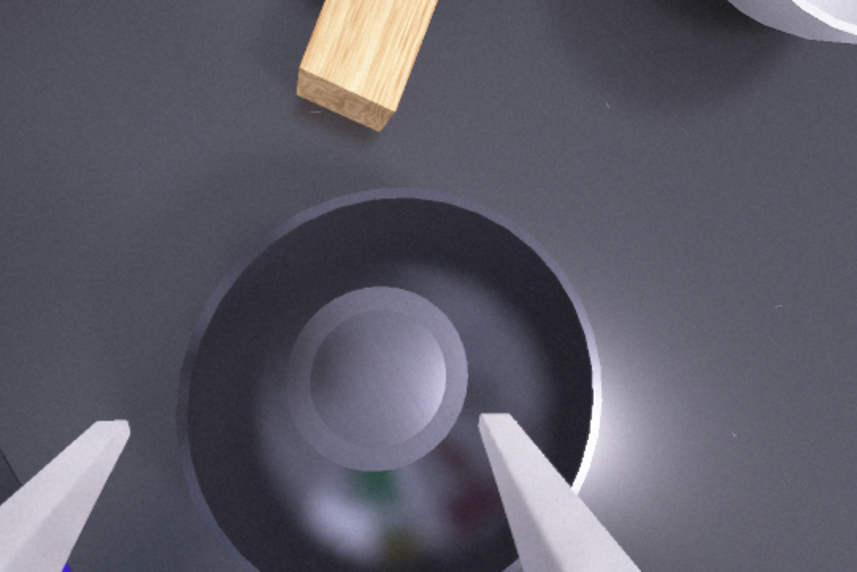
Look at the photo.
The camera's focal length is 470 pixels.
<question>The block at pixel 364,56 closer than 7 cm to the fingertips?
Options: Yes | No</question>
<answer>No</answer>
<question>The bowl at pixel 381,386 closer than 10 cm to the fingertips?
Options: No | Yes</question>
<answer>Yes</answer>
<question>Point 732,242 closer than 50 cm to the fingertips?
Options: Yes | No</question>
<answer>Yes</answer>
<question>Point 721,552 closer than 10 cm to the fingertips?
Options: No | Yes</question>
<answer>No</answer>
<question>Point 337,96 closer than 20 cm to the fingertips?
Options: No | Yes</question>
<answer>Yes</answer>
